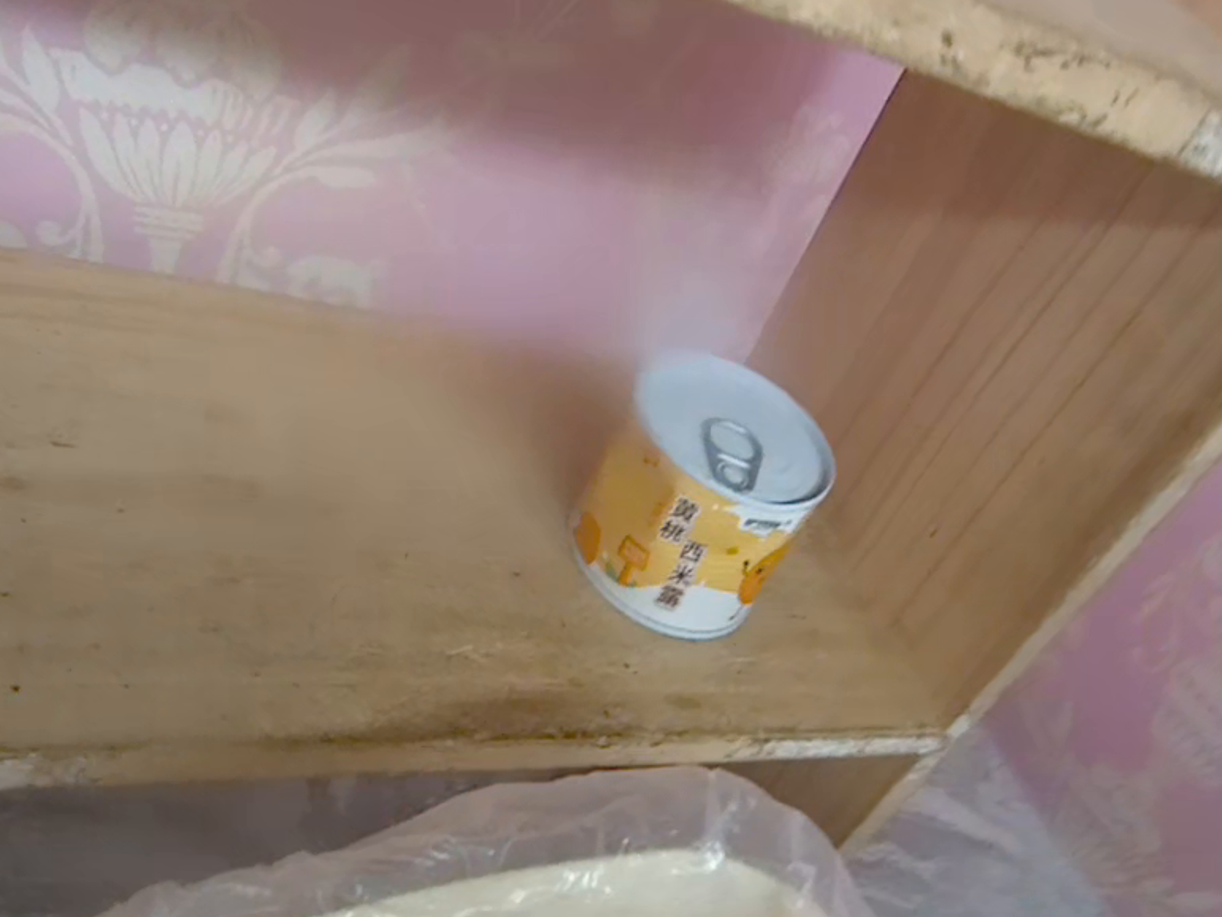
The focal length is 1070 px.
Quick check: width of the yellow-and-white tin?
[1] 10 cm [2] 7 cm [3] 4 cm [4] 16 cm
Answer:
[2]
Tell me how long the yellow-and-white tin is, end to end.
[1] 5 cm [2] 9 cm
Answer:
[2]
Depth estimate for the yellow-and-white tin, please.
[1] 16 cm [2] 34 cm [3] 69 cm
Answer:
[2]
